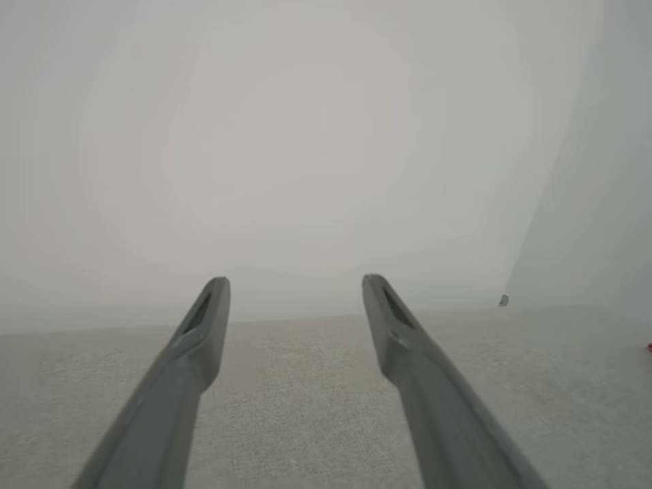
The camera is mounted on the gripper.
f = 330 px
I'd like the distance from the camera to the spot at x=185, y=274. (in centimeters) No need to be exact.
Around 48 centimeters.
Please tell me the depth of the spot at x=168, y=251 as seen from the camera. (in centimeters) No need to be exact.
About 46 centimeters from the camera.
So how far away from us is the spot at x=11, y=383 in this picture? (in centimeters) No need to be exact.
I'd estimate 25 centimeters.
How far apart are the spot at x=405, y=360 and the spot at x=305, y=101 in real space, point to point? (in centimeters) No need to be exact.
~42 centimeters
